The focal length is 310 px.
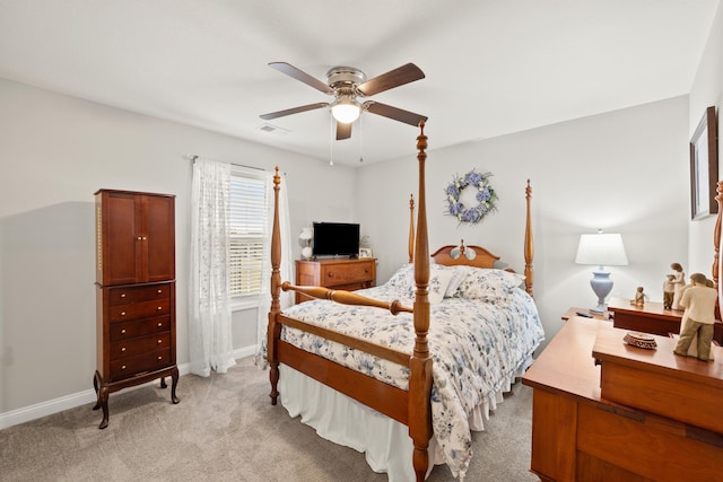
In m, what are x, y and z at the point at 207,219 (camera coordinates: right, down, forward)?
(-1.69, -0.24, 3.36)

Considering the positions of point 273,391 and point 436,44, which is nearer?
point 436,44

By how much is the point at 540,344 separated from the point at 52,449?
14.0 feet

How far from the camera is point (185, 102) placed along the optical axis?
8.93ft

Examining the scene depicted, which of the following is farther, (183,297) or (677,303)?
(183,297)

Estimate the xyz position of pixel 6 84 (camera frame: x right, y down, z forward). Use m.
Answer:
(-2.72, -1.20, 2.34)

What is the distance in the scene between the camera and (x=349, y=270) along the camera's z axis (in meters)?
4.28

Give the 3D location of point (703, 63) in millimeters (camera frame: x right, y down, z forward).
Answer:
(2244, -1165, 2010)

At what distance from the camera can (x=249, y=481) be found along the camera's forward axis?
1798 mm

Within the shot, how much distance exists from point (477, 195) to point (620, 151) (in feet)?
4.56

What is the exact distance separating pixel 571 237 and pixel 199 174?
3.99m

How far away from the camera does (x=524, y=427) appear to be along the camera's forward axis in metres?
2.30

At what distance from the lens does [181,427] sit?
2322 mm

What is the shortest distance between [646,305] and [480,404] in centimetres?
119

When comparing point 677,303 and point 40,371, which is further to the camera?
point 40,371

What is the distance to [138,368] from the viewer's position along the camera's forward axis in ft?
8.14

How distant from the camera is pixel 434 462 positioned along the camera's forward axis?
5.80 ft

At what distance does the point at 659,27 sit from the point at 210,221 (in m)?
3.87

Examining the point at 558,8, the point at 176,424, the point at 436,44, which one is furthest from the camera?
the point at 176,424

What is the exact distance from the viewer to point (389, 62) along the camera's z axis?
6.80ft

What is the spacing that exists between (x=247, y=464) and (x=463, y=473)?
1324mm

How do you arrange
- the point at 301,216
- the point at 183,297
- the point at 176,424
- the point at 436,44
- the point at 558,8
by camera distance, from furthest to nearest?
the point at 301,216 > the point at 183,297 > the point at 176,424 > the point at 436,44 > the point at 558,8

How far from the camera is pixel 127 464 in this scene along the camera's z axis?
76.2 inches
